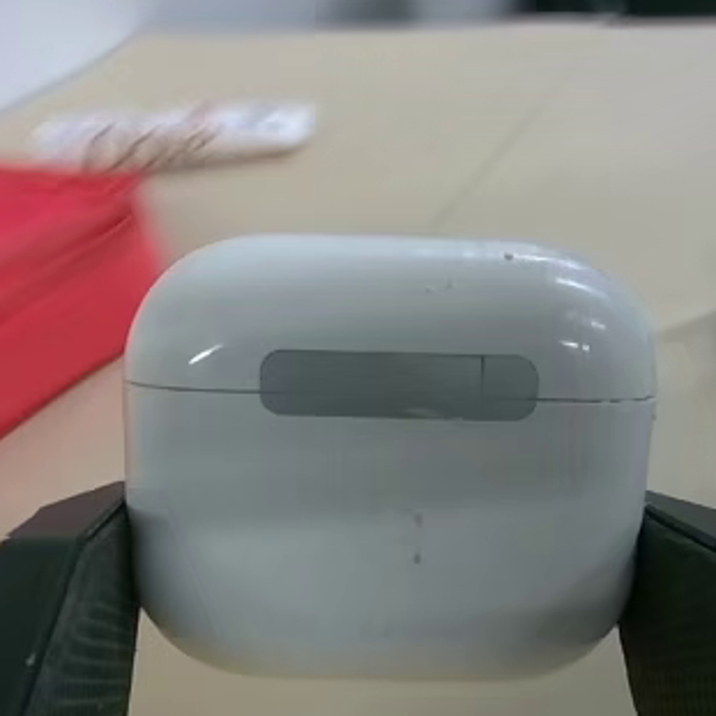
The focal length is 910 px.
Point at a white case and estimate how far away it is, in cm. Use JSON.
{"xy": [390, 431], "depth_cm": 8.5}
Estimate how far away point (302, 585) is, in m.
0.089
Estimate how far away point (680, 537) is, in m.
0.085
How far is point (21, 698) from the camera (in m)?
0.062
